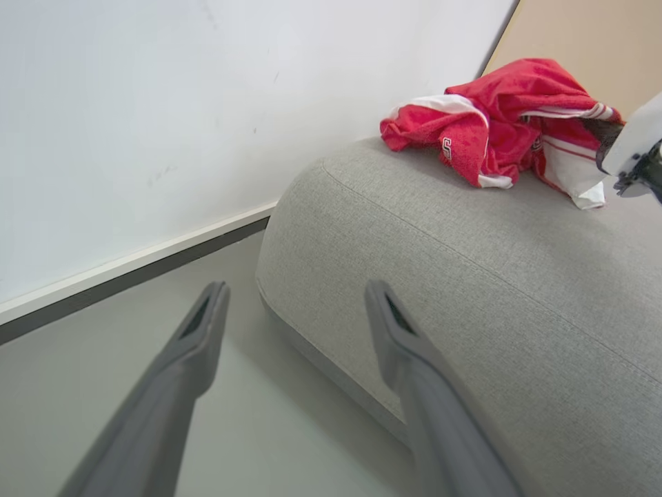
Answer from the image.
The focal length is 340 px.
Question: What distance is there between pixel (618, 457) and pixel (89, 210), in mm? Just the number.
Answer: 656

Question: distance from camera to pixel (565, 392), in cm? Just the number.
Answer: 31.8

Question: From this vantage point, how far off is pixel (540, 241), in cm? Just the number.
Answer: 37.8

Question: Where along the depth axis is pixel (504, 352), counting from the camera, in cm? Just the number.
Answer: 33.7

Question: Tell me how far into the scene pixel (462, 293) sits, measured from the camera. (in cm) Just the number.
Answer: 35.1

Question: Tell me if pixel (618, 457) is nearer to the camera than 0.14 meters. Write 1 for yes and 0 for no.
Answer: 0

